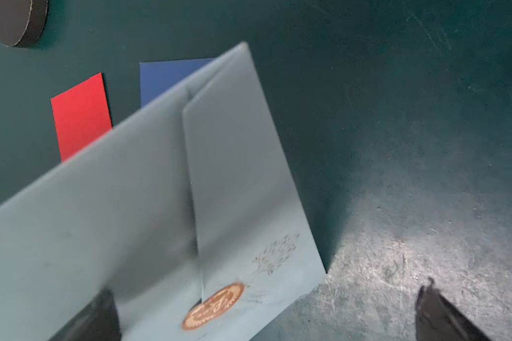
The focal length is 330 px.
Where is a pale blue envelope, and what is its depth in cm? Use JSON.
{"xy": [12, 269], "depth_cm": 7.3}
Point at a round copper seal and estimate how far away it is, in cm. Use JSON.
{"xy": [213, 305], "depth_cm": 15.4}
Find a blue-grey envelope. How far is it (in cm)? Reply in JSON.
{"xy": [88, 219], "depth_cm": 7.6}
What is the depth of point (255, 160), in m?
0.102
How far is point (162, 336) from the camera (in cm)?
13.7
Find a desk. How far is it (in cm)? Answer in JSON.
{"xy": [494, 40], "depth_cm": 18.4}
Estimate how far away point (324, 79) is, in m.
0.236
